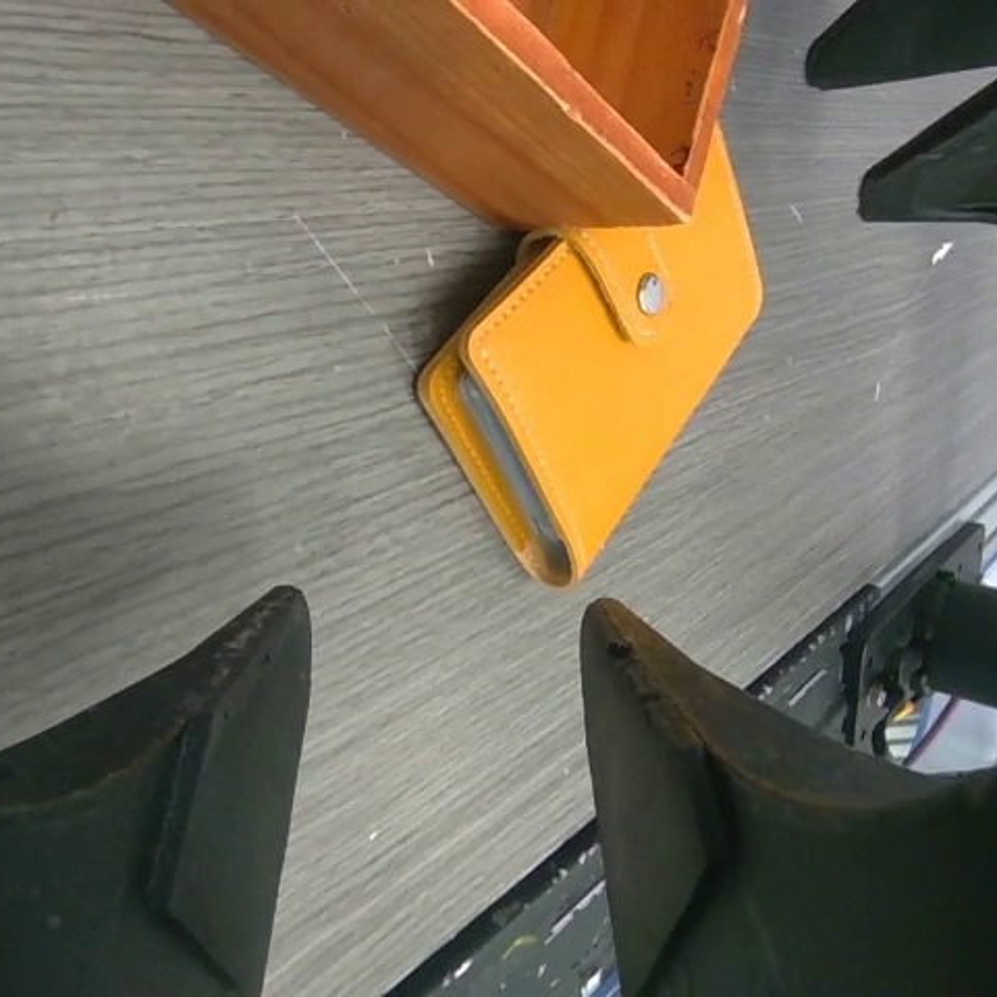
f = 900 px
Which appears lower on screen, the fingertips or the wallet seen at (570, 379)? the fingertips
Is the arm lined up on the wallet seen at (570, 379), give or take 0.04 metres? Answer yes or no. yes
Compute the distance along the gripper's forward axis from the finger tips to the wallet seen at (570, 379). 0.066 metres
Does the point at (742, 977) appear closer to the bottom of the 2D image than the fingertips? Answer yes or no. yes
